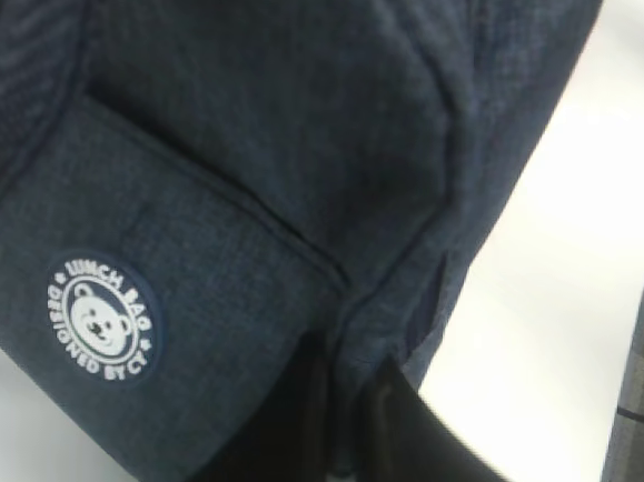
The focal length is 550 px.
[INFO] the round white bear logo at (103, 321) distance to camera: 13.1 cm
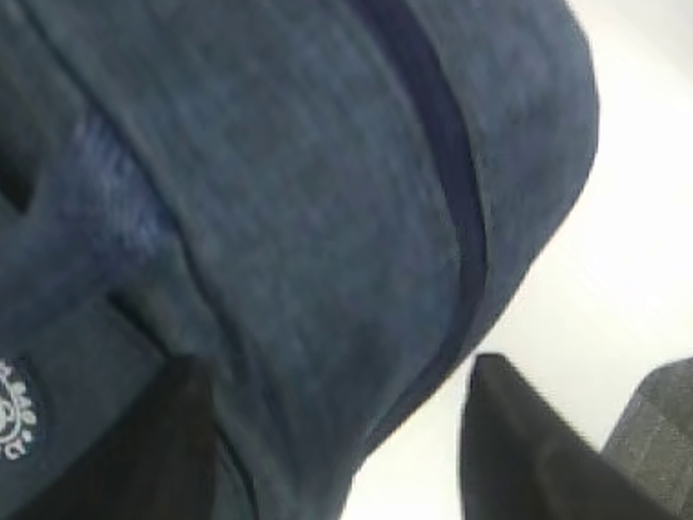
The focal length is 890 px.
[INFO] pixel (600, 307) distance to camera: 41.0 cm
